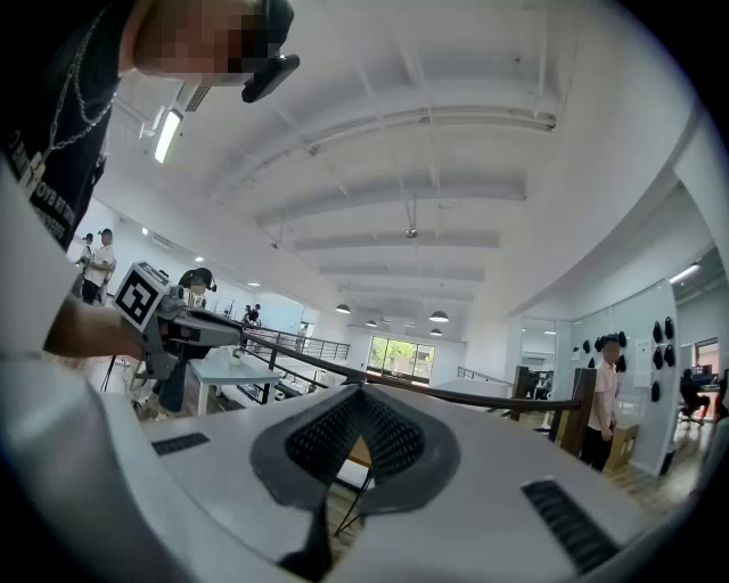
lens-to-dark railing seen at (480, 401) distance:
0.99 m.
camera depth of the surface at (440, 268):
4.64 m.
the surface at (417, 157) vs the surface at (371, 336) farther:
The surface at (371, 336).
